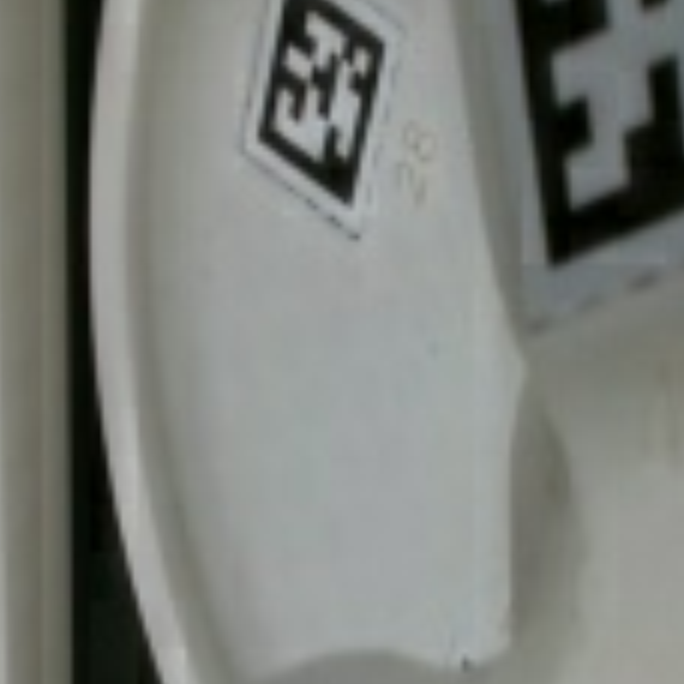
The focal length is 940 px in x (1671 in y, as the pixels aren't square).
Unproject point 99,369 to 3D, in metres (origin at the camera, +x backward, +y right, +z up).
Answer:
(-0.187, -0.046, -0.003)

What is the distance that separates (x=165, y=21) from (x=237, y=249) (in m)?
0.028

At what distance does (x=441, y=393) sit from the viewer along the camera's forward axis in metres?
0.190

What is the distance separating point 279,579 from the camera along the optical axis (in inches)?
7.90

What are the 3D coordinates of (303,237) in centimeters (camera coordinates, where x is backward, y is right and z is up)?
(-19.0, -0.8, 1.2)

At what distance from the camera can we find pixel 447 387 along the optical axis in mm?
190

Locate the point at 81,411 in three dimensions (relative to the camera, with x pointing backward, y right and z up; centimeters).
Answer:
(-20.8, -5.5, -0.8)

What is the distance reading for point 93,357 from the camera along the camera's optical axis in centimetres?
20.7

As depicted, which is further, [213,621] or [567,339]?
[213,621]

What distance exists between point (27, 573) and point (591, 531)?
0.138 metres

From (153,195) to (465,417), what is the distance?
6.6cm

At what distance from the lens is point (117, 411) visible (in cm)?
18.9

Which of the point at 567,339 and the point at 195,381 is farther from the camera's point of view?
the point at 195,381

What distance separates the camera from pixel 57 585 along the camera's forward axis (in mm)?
206

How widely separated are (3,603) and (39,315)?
3.1cm

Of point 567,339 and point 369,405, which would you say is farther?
point 369,405

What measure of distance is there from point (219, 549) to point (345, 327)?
0.039 meters

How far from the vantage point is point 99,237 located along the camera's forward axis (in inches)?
7.20

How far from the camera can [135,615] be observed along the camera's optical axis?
214mm

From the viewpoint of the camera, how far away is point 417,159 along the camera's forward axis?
0.607ft

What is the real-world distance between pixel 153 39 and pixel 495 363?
0.242ft
